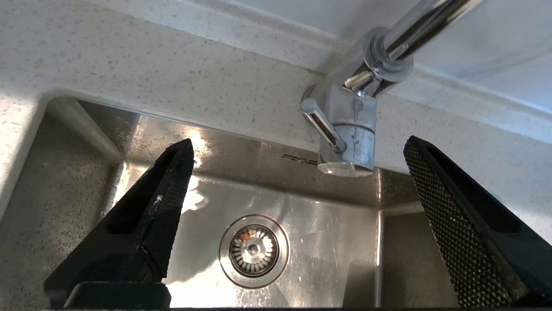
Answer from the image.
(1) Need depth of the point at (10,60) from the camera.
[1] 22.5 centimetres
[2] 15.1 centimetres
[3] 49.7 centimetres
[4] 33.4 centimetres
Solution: 1
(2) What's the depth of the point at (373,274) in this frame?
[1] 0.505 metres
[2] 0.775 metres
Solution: 1
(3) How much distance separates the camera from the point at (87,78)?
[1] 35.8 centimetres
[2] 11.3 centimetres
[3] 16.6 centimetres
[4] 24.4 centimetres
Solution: 4
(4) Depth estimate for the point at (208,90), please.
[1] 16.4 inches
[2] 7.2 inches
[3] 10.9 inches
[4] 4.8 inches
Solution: 3
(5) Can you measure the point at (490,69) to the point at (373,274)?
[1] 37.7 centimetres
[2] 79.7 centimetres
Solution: 1
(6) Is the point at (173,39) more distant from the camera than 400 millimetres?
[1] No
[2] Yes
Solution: 1
